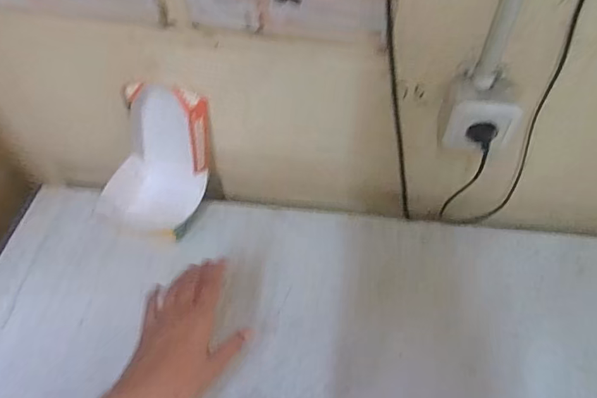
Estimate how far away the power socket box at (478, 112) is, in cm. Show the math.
Edge pixels: (440, 112), (522, 112)
Physical size ~ 9.5 cm
Size in the image = 522 - 440 = 82 px
Focal length ~ 480 px
Depth = focal length * physical size / size in the image = 480 * 9.5 / 82 = 55.6 cm
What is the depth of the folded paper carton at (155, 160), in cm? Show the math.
Edge pixels: (155, 84), (155, 235)
Physical size ~ 19.3 cm
Size in the image = 235 - 84 = 151 px
Depth = focal length * physical size / size in the image = 480 * 19.3 / 151 = 61.4 cm
